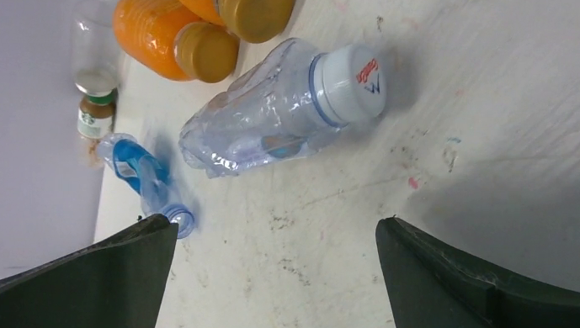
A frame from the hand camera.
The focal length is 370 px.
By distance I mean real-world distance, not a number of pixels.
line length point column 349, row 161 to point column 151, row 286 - 11.1 centimetres
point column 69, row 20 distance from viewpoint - 51.0 centimetres
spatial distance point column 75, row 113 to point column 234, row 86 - 53.6 centimetres
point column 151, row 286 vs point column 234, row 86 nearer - point column 151, row 286
